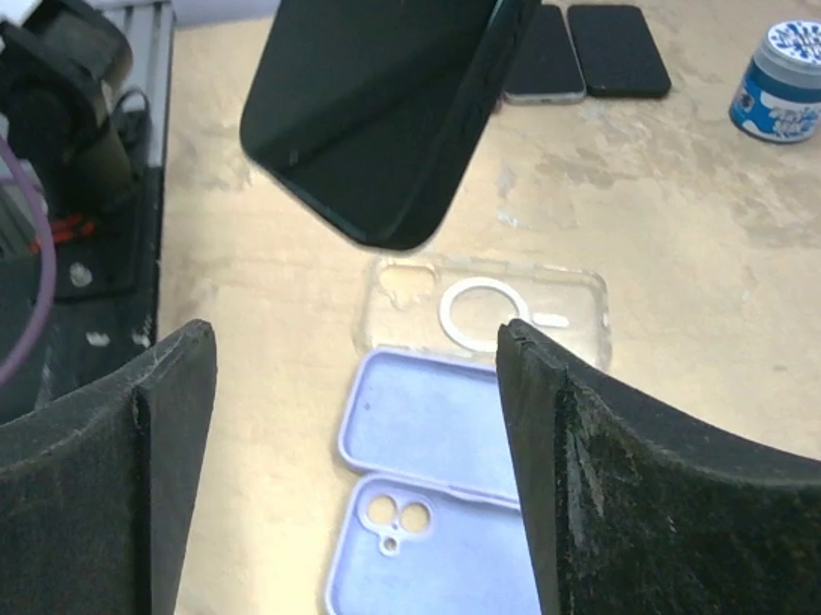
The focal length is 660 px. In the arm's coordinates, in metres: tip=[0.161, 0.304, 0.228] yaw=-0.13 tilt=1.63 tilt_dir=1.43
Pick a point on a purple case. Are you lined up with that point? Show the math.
Purple case: pixel (420, 435)
Where the gripper would land if lowered straight down: (387, 600)
Offset right in the picture ≈ 0.021 m
Offset up in the picture ≈ 0.083 m
Picture right, in the arm's axes = (cos(yaw), sin(yaw)) = (cos(-0.13), sin(-0.13)) = (0.992, -0.130)
Picture up, in the arm's axes = (-sin(yaw), cos(yaw)) = (0.130, 0.992)
Move = offset right × picture right + offset up × picture up = 0.021 × (0.992, -0.130) + 0.083 × (0.130, 0.992) = (0.032, 0.080) m
New position = tip + move = (0.161, 0.304) + (0.032, 0.080) = (0.193, 0.384) m
Length of the move = √(0.032² + 0.080²) = 0.086 m
Lined up (within 0.02 m)? 0.086 ≥ 0.02, so no
